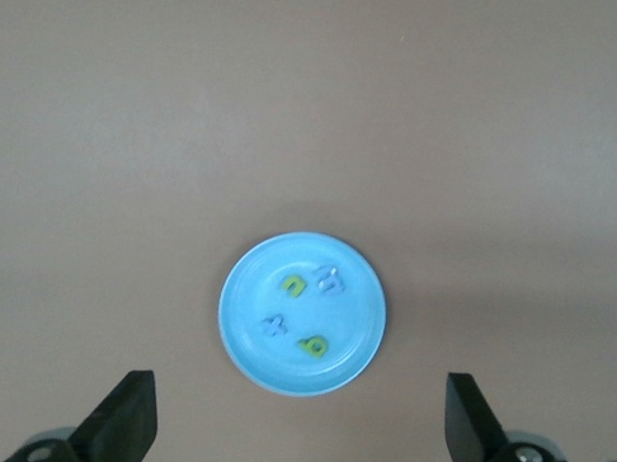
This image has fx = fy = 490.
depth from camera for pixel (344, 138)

The estimated depth of pixel (344, 138) from the camera is 60.0 centimeters.

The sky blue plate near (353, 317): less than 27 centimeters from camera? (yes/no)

no

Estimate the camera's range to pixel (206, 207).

The camera sees pixel (206, 207) at a depth of 61.5 centimeters.

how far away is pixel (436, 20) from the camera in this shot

Pixel (436, 20) sits 58.2 centimeters from the camera.

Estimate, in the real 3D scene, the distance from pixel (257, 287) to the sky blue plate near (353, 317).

The distance of pixel (257, 287) from the sky blue plate near (353, 317) is about 12.6 centimeters.

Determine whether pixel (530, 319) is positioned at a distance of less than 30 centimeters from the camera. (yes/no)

no

